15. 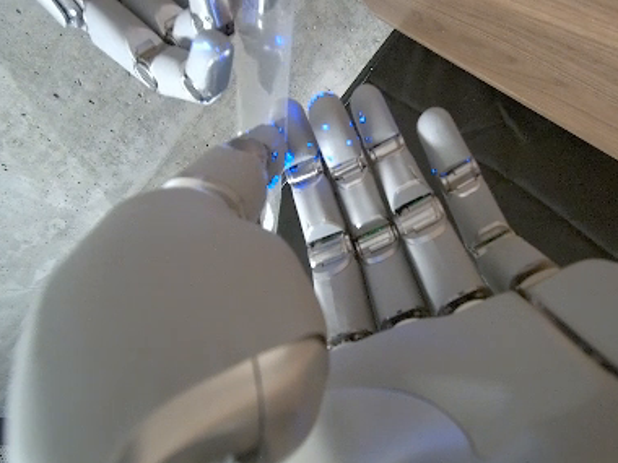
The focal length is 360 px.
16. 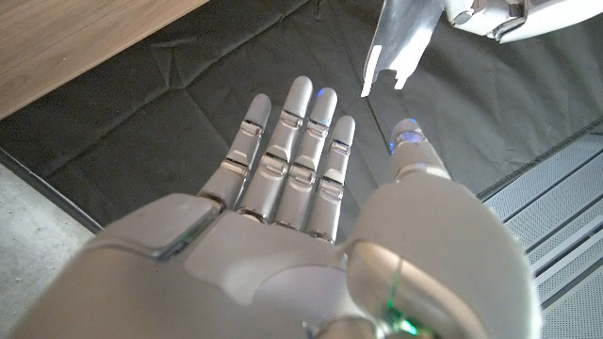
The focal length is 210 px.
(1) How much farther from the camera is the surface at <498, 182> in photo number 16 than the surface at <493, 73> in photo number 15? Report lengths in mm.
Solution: 224mm
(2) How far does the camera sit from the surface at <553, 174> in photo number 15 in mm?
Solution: about 436mm
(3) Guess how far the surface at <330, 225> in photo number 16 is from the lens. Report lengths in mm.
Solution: about 113mm
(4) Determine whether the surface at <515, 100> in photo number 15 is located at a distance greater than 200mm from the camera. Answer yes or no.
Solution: yes
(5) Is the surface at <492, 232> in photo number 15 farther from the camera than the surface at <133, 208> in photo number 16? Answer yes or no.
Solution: no
